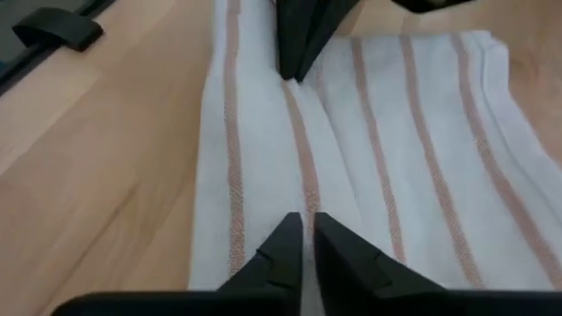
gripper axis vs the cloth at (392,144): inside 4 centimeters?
no
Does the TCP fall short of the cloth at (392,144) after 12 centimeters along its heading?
no
